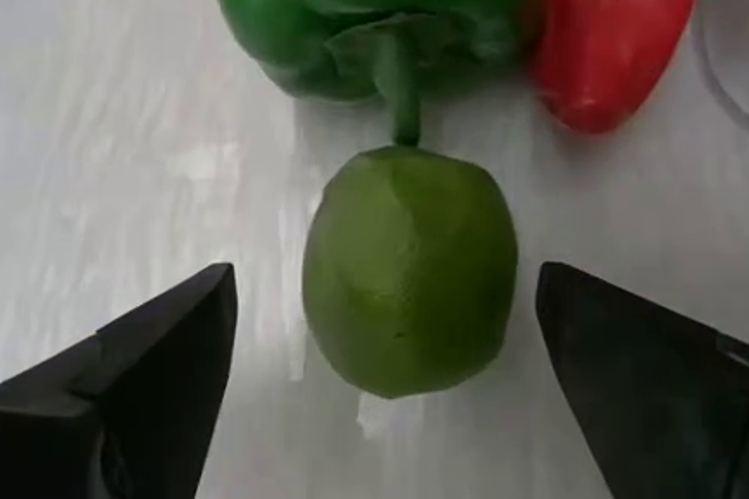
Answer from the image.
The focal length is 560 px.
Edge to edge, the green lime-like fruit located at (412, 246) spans 1.7 inches.
